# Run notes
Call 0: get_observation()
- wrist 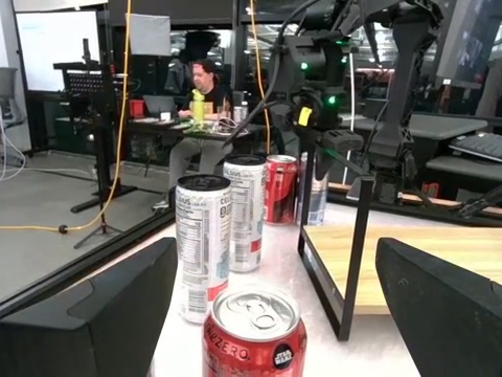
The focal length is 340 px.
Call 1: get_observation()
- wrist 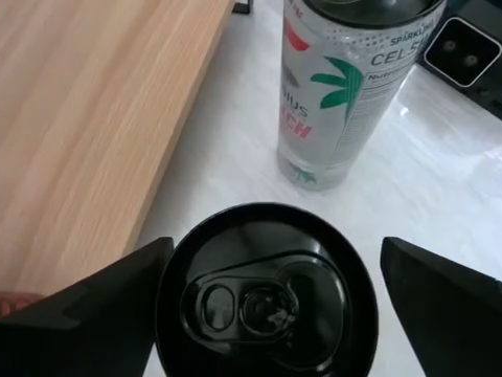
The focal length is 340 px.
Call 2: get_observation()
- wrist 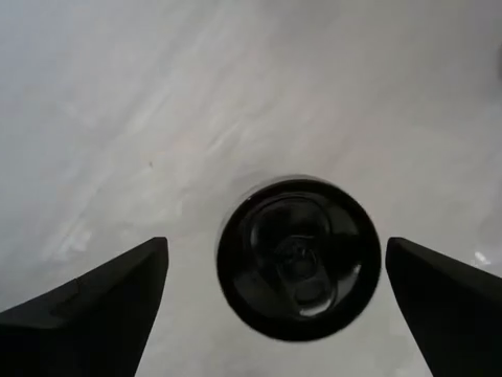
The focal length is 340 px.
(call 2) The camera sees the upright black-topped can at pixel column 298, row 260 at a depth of 4 inches.
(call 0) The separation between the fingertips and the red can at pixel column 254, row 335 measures 5 inches.
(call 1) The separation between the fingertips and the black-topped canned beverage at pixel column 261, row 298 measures 1 inch.
